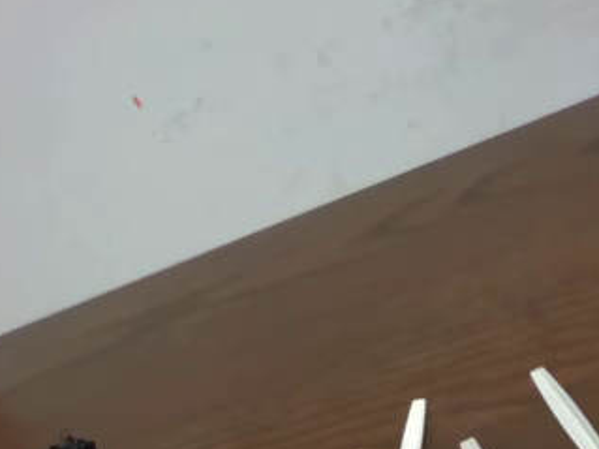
Checking: how far is point (492,111) from point (209,42) in centimetres? Reply in plain English.

Estimated: 26.4 centimetres.

Find the distance between point (64,14) and point (444,151). Answer in centimetres. Reply in plain English.

Around 35.4 centimetres, point to point.

how far away is point (492,111) from the camera in this shot
Answer in centimetres. Reply in plain English.

It's 56.3 centimetres away.

What distance is point (436,79) from the camera at in centimetres? Reply in plain English.

Maybe 55.3 centimetres.

So how far away from us is point (209,124) in this picture in centimetres? Reply in plain English.

I'd say 58.8 centimetres.

